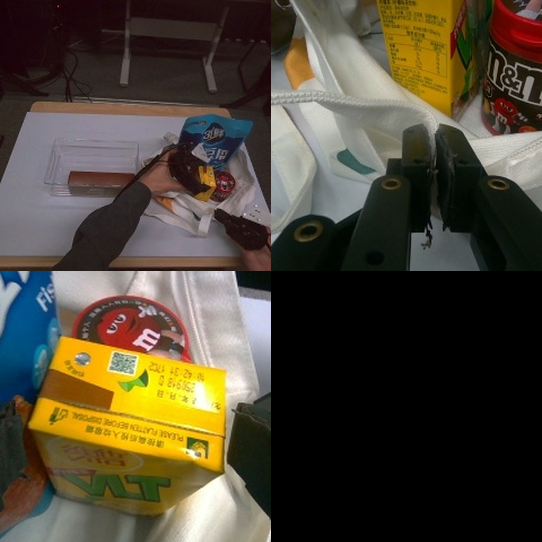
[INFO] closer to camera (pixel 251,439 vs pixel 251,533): Pixel 251,439.
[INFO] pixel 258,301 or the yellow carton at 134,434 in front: The yellow carton at 134,434.
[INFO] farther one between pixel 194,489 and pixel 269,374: Pixel 269,374.
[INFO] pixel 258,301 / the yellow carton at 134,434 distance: 27.1 centimetres.
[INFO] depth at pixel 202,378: 10.4 centimetres.
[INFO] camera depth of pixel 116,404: 9.3 centimetres.
